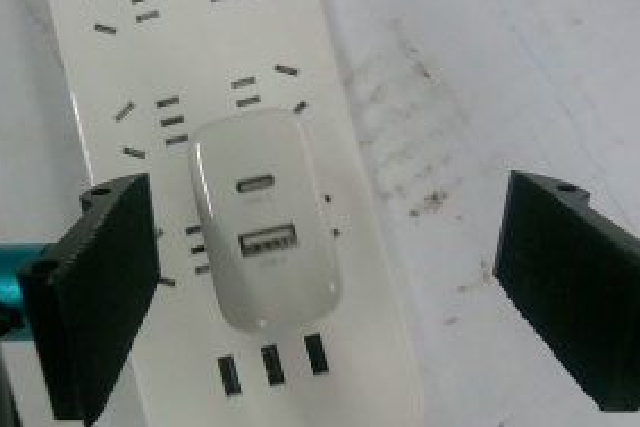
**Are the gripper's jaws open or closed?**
The gripper's jaws are open, with a wide gap between them.

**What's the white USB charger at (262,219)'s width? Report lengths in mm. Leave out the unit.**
38

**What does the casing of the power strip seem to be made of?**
It seems to be made of hard plastic.

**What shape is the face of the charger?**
It is an oblong with rounded corners.

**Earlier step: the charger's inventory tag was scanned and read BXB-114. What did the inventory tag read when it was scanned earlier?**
The inventory tag read BXB-114.

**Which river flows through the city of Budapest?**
The Danube

